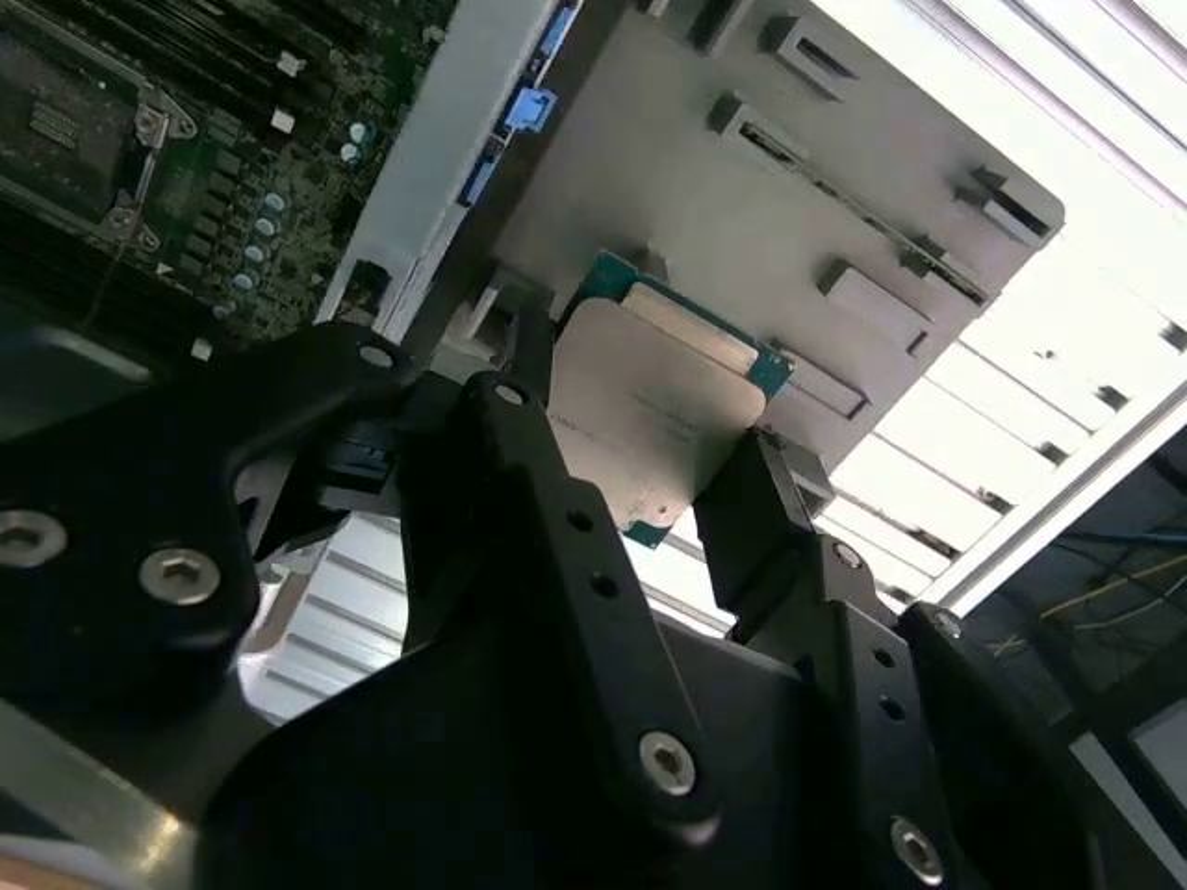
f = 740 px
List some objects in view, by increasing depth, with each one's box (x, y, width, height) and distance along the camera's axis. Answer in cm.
1. metal server chassis: [0, 317, 1098, 573]; 6.8 cm
2. green circuit board: [0, 0, 456, 345]; 30.7 cm

